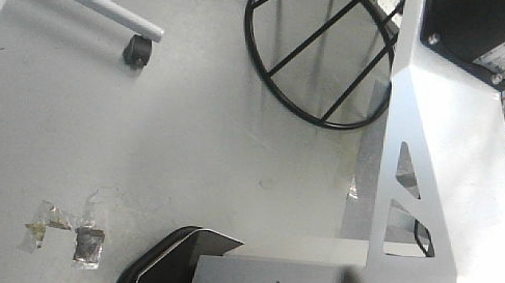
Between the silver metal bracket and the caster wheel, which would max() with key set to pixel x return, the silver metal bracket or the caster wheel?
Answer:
the silver metal bracket
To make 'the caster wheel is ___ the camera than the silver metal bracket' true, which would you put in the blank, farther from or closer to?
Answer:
farther from
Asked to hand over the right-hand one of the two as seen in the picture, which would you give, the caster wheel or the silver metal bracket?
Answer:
the silver metal bracket
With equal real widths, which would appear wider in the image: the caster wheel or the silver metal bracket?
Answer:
the silver metal bracket
